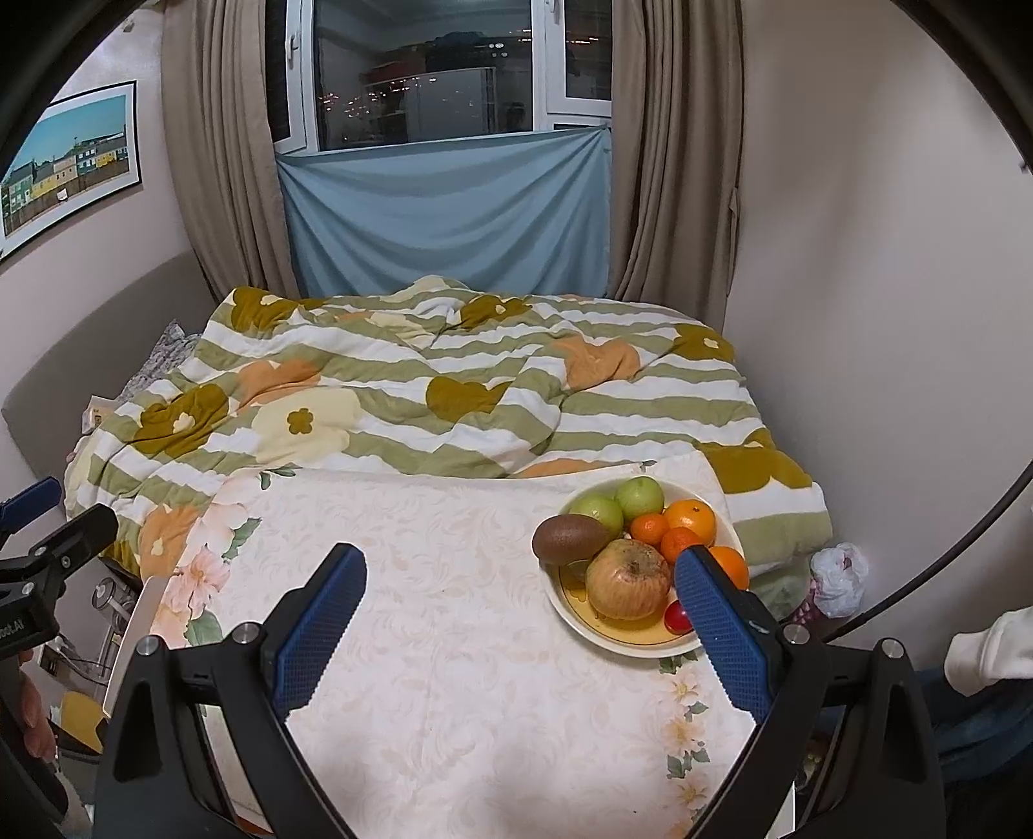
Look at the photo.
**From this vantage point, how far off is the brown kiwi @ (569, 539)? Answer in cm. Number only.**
31.0

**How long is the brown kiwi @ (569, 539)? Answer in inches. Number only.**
2.5

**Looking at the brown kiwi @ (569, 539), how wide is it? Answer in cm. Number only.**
4.0

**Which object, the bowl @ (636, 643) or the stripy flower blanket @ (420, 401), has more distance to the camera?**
stripy flower blanket

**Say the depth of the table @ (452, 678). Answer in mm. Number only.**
289

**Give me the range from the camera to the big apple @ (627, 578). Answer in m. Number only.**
0.285

